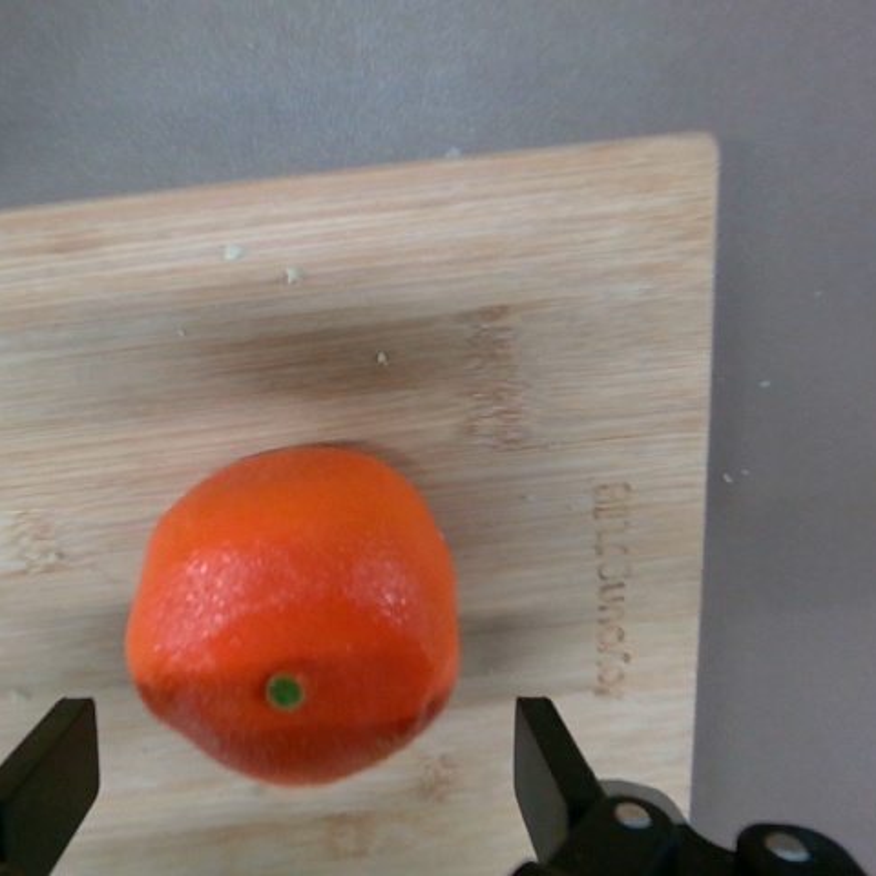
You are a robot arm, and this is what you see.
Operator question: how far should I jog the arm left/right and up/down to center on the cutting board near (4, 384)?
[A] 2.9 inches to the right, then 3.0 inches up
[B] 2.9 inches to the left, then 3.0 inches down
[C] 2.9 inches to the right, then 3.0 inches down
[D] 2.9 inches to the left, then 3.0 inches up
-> D
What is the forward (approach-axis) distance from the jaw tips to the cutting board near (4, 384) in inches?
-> 0.5 inches
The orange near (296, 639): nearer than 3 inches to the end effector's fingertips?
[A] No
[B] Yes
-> B
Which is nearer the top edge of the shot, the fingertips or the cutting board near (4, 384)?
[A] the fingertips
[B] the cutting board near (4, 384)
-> B
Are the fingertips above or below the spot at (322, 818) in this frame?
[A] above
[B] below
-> A
